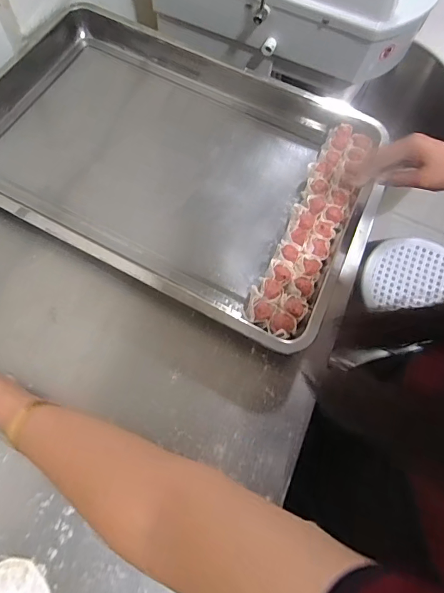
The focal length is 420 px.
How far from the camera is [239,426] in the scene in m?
0.53

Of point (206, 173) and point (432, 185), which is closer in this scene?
point (432, 185)

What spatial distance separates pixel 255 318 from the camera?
0.53m

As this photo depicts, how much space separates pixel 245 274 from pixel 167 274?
0.11m

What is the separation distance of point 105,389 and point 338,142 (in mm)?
474

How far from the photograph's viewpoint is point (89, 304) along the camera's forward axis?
0.55 m

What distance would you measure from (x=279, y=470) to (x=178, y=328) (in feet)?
0.65

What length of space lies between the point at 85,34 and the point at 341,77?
49.3 cm

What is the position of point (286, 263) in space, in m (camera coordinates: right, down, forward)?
(0.083, -0.047, 0.550)

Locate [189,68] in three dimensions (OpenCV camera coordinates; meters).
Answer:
(-0.056, -0.386, 0.646)

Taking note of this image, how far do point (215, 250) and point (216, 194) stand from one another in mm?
93

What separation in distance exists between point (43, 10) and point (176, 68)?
235mm

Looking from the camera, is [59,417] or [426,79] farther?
[426,79]

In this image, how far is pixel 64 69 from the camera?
66.4 centimetres

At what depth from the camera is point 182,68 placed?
2.133 ft

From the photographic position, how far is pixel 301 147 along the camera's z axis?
0.64 metres

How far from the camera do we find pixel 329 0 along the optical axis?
0.63 meters

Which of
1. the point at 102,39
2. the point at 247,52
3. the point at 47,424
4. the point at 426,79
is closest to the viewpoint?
the point at 47,424

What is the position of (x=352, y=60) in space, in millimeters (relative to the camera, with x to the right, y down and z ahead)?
(244, -438, 714)

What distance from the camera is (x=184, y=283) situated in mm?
564

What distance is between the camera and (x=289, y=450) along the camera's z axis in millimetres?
517

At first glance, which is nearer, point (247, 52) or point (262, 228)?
point (262, 228)

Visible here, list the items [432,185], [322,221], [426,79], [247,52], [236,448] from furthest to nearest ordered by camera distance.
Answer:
1. [426,79]
2. [247,52]
3. [322,221]
4. [236,448]
5. [432,185]
